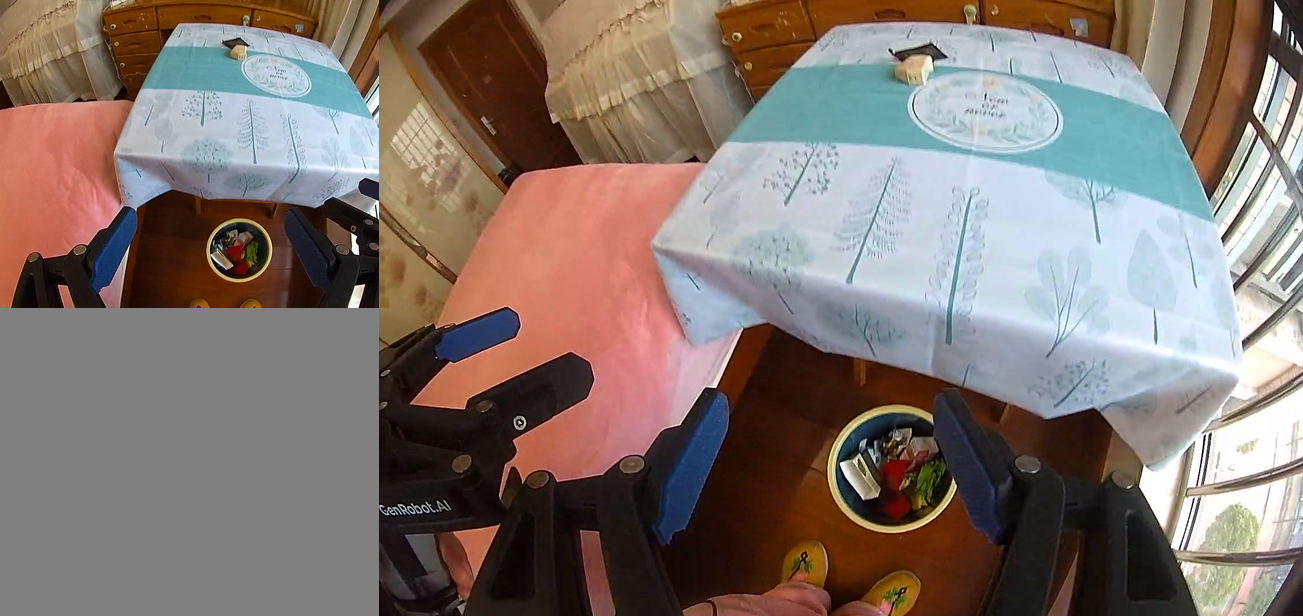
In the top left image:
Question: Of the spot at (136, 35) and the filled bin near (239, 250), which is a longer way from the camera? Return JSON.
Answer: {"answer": "spot at (136, 35)"}

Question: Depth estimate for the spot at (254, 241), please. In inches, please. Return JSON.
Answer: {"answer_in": 28.6}

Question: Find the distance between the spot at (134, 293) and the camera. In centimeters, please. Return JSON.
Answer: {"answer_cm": 74.0}

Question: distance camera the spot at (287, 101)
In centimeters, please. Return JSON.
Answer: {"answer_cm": 40.8}

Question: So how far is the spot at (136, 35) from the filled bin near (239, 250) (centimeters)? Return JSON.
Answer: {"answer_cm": 126.4}

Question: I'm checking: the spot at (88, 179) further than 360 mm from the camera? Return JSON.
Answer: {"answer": true}

